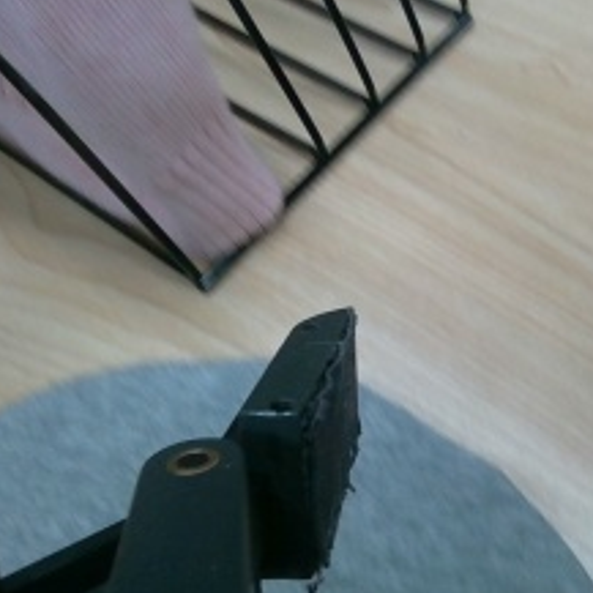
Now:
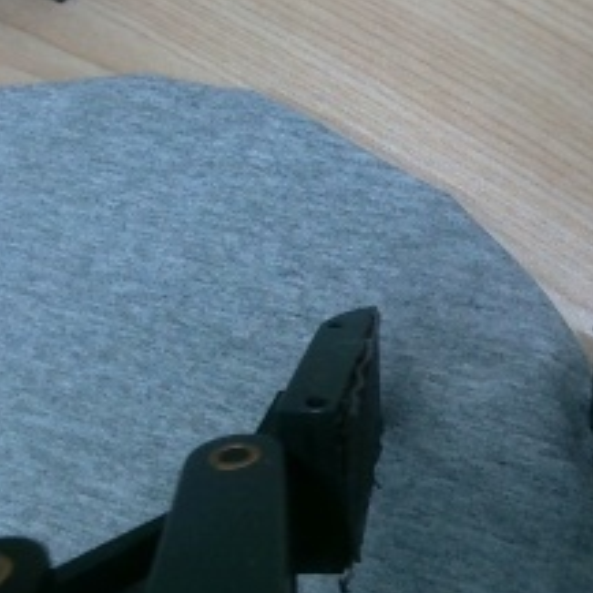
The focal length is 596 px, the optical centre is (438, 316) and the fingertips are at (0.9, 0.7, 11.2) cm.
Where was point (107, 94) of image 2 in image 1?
[246, 375]
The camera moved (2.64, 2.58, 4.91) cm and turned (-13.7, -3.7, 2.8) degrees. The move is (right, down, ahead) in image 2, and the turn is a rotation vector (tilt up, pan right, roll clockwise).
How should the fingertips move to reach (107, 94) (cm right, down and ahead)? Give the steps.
In image 1: (246, 375)
Lens distortion: small
Without the rotation = (246, 375) rotated by (13.7, 3.7, -2.8) degrees = (287, 240)
Disparity in x = 287 - 107 = 180 px
Pixels from centre = 287 - 438 = -151 px
Depth = (focal length * move right - pixels from centre * move ahead) / disparity = (596 * 2.64 - (-151) * 4.91) / 180 = (1573.44 - (-741.41)) / 180 = 2314.85 / 180 = 12.9 cm
Right of the camera = (x - centre x) * depth / focal length = (107 - 438) * 12.9 / 596 = -7.2 cm
Down from the camera = (y - centre y) * depth / focal length = (94 - 316) * 12.9 / 596 = -4.8 cm
From the fingertips = (right, down, depth) - fingertips = (-7.2, -4.8, 12.9) - (0.9, 0.7, 11.2) = (-8.1, -5.5, 1.7) cm
Is that point where the fingertips would close? no
